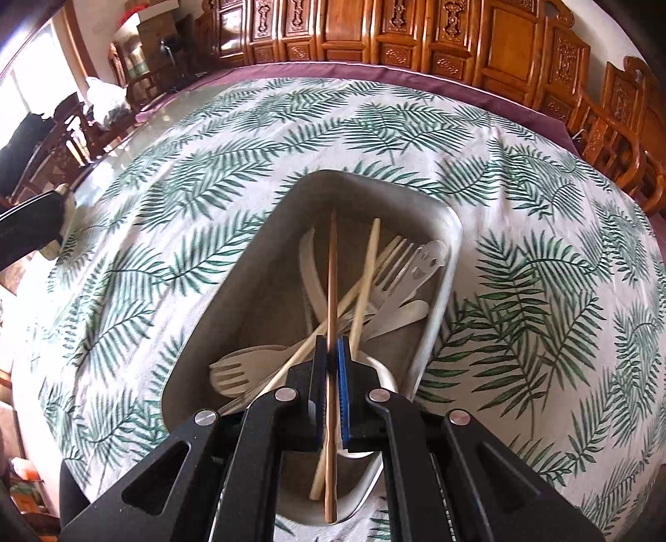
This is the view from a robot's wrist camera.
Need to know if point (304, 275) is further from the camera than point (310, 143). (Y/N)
N
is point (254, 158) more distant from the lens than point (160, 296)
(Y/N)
Y
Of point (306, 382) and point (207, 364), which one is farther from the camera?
point (207, 364)
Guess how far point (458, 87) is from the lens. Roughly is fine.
approx. 64cm
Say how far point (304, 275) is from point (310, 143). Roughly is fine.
approx. 21cm
